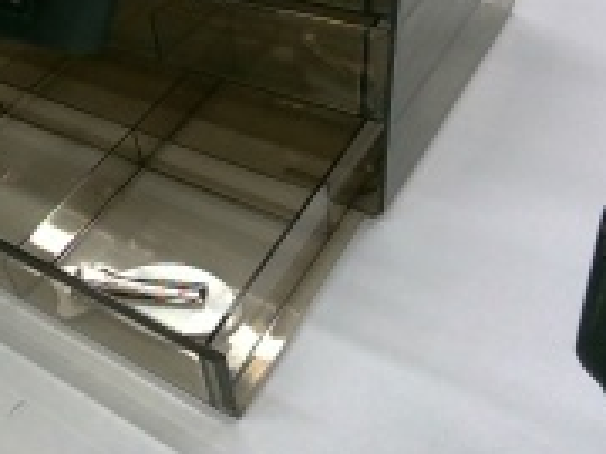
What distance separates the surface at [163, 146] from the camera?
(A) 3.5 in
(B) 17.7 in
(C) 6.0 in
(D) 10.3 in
(D) 10.3 in
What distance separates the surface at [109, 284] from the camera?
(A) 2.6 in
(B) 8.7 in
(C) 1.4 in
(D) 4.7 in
(B) 8.7 in
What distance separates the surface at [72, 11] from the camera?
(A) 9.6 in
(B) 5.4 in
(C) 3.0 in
(B) 5.4 in
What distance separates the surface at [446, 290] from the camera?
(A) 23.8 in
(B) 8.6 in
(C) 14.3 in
(B) 8.6 in
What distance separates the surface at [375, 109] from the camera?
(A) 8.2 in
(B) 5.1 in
(A) 8.2 in
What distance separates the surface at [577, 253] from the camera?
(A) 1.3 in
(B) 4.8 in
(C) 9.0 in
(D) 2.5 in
(C) 9.0 in
